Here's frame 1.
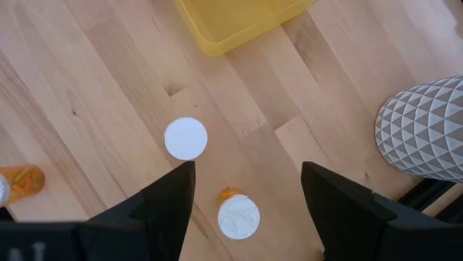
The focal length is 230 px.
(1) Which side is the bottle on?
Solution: left
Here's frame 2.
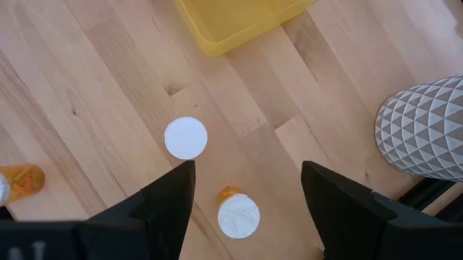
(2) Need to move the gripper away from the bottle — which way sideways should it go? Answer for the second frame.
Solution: right
